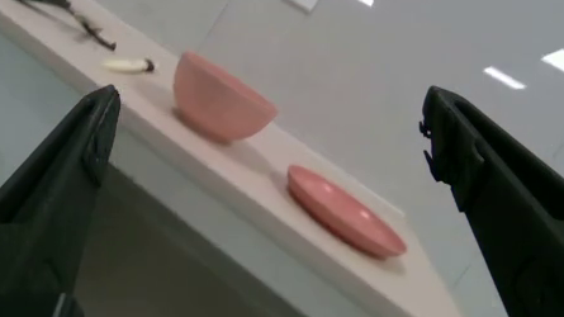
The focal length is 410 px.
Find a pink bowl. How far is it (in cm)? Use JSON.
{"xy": [224, 109], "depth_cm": 46.4}
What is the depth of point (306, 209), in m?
0.462
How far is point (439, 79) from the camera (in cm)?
89.2
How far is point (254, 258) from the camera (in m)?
0.394
